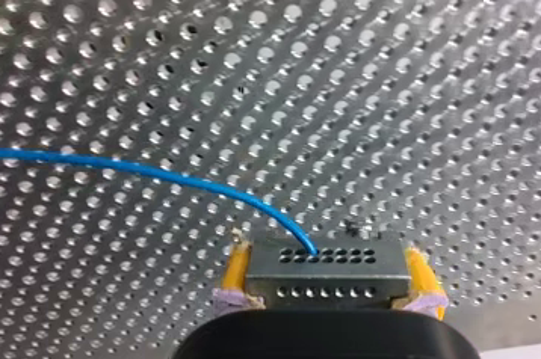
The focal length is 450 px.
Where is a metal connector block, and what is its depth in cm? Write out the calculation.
Location: (354, 275)
Endpoints: (248, 272), (407, 272)
Size in the image = 407 − 248 = 159 px
True size ≈ 4.0 cm
Depth = focal length × true size ÷ size in the image = 450 × 4.0 ÷ 159 = 11.3 cm
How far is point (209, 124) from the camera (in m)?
0.29
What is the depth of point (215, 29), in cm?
26.1
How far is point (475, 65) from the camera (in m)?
0.28
